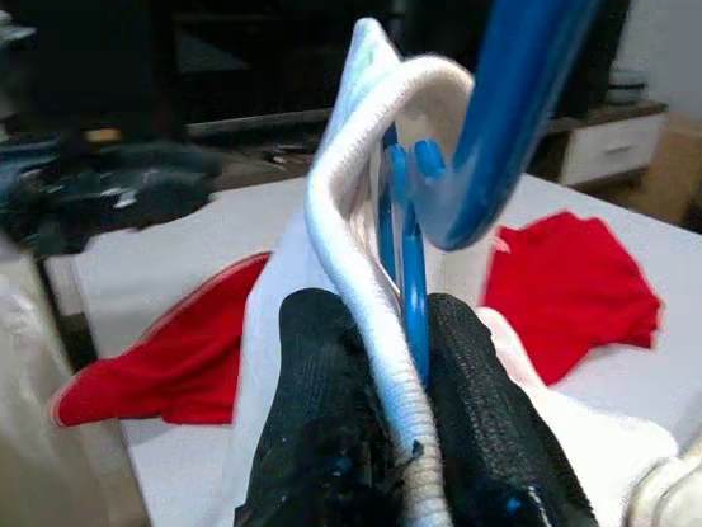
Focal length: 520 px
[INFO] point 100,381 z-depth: 35.8 centimetres
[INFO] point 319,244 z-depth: 7.6 centimetres
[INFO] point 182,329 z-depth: 44.2 centimetres
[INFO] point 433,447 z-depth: 6.1 centimetres
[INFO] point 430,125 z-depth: 10.5 centimetres
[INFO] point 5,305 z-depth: 45.9 centimetres
